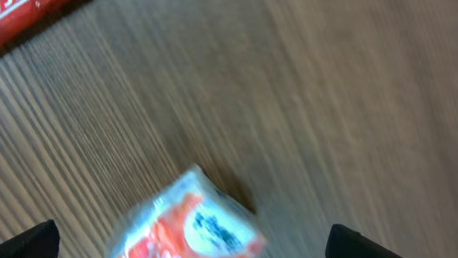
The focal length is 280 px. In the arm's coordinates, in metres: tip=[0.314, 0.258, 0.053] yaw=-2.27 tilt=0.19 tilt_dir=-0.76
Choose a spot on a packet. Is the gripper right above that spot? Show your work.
Packet: pixel (191, 239)
Going straight down, the gripper lands at: (191, 188)
Gap right in the image ~ 0.001 m
Gap up in the image ~ -0.024 m
Image right, in the arm's axes = (cos(yaw), sin(yaw)) = (cos(-2.27), sin(-2.27)) = (-0.644, -0.765)
Image up, in the arm's axes = (-sin(yaw), cos(yaw)) = (0.765, -0.644)
Move = gap right * image right + gap up * image up = 0.001 * (-0.644, -0.765) + (-0.024) * (0.765, -0.644) = (-0.019, 0.015) m
Goal = tip + move = (0.314, 0.258) + (-0.019, 0.015) = (0.295, 0.273) m
Length of the move = sqrt((-0.019)**2 + 0.015**2) = 0.024 m
Lined up (within 0.02 m)? 0.024 >= 0.02, so no
